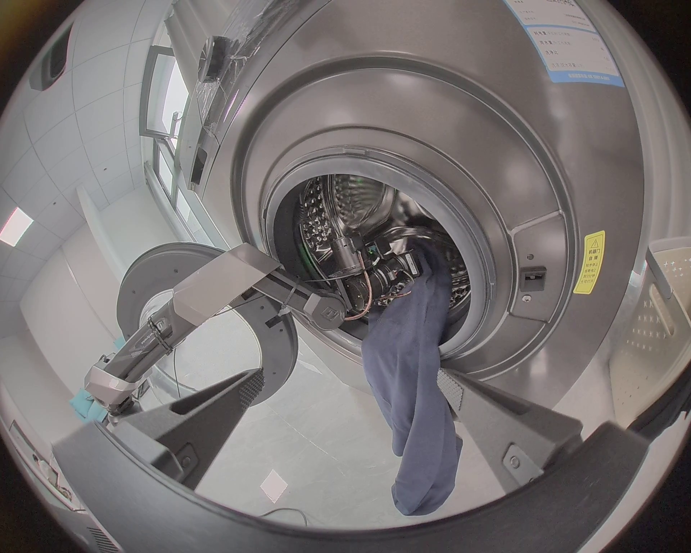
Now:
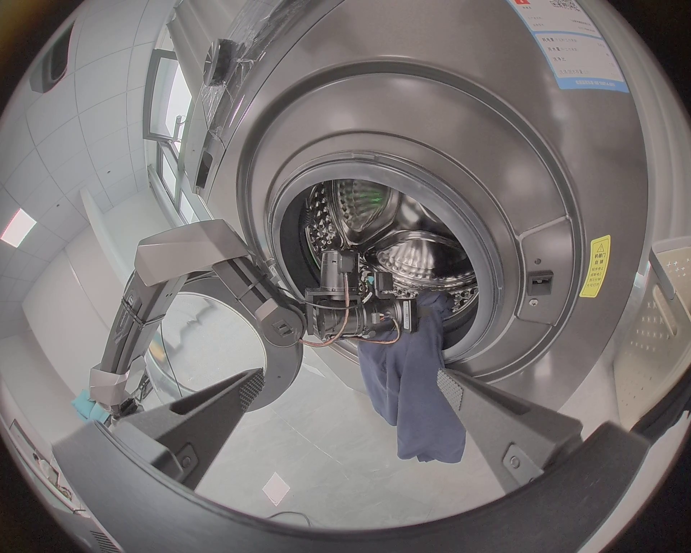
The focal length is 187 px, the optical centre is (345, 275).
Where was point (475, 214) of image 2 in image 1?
[467, 210]
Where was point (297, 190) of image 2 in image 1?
[290, 185]
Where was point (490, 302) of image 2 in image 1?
[482, 298]
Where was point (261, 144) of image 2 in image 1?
[255, 140]
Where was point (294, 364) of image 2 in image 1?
[289, 360]
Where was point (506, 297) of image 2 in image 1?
[498, 293]
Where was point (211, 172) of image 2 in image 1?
[206, 168]
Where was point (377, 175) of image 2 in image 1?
[369, 170]
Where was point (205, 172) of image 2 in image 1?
[200, 169]
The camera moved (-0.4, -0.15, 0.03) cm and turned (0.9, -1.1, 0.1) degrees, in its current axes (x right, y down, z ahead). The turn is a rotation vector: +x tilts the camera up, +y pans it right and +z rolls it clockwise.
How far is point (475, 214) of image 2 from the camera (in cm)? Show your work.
Match in image 1: (467, 210)
Lens distortion: too large to triangulate
Depth by eye ~ 11.7 cm
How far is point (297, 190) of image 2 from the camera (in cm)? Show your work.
Match in image 1: (290, 185)
Lens distortion: too large to triangulate
Depth by eye ~ 18.9 cm
